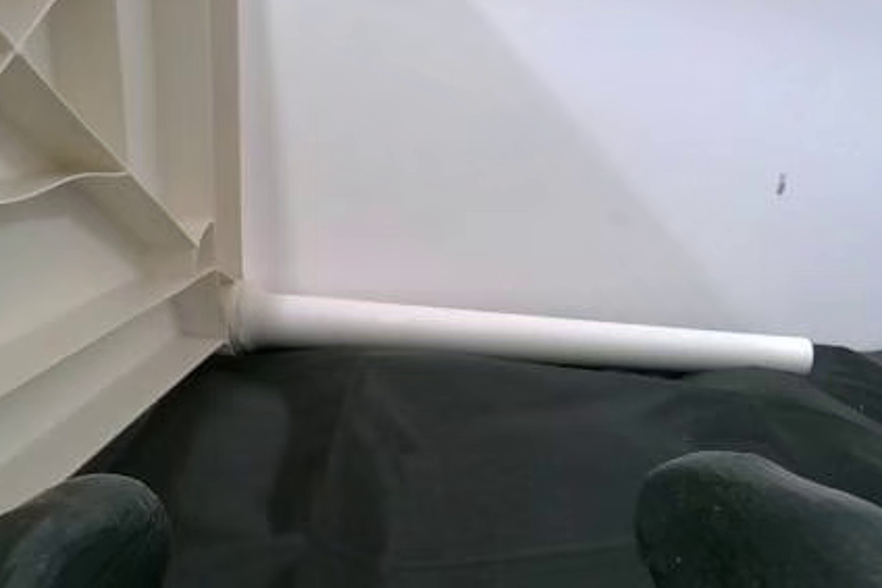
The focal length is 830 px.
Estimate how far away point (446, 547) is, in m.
0.30
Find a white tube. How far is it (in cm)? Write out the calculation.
Pixel: (265, 318)
Endpoints: (234, 315), (811, 345)
Size in pixels = sqrt((811 - 234)**2 + (345 - 315)**2) = 578 px
True size ~ 36.7 cm
Distance = focal length * true size / size in pixels = 830 * 36.7 / 578 = 52.7 cm
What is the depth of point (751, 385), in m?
0.47
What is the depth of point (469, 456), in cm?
38.2
